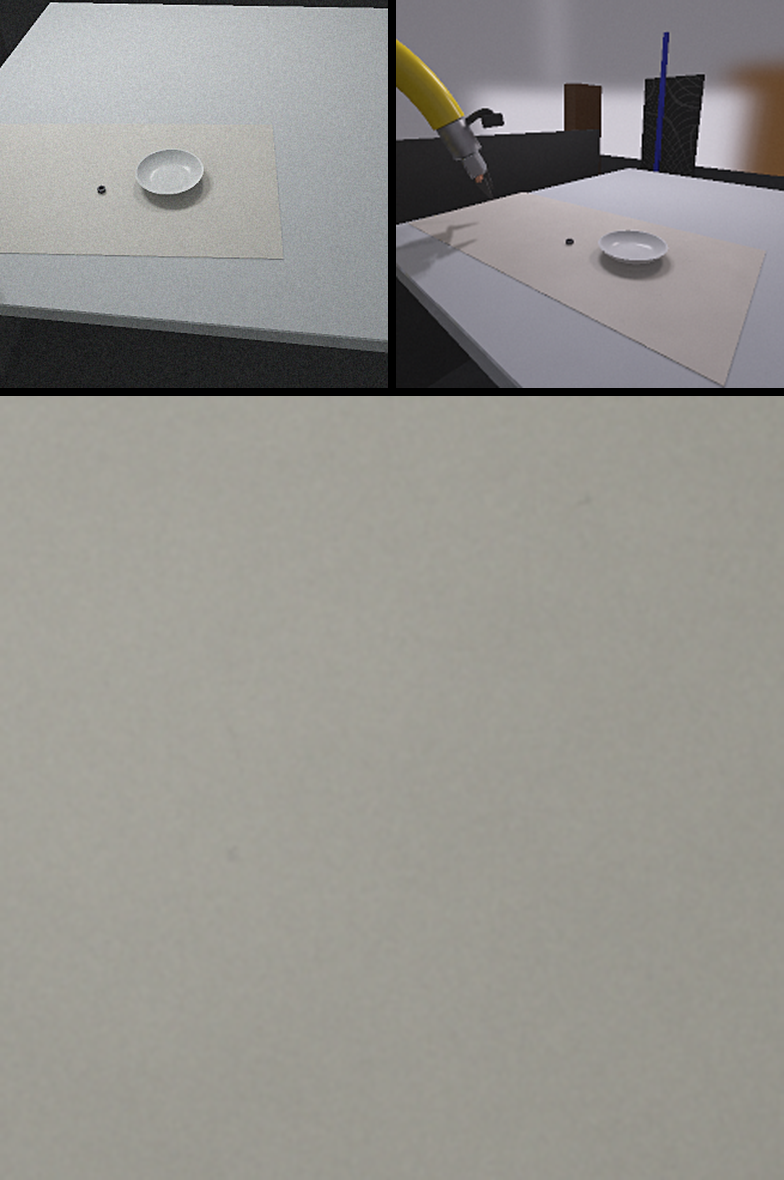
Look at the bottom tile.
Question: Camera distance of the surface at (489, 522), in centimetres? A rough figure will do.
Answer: 21 centimetres

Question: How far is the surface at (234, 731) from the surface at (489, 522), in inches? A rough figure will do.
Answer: 2 inches

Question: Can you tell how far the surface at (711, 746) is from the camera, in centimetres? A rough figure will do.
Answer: 20 centimetres

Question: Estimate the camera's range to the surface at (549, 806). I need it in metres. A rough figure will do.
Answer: 0.20 metres

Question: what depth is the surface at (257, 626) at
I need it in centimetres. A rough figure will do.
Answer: 21 centimetres

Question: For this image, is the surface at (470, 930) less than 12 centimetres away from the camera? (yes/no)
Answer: No

